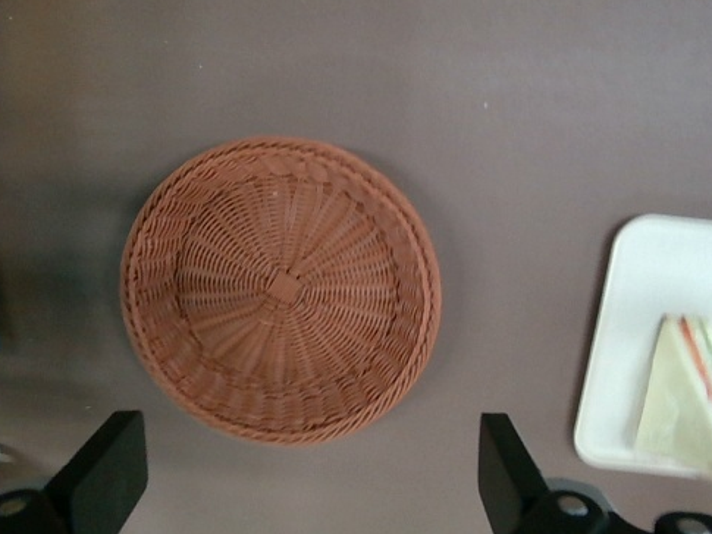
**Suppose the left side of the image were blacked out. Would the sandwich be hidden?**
No

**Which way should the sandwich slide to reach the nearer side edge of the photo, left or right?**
Right

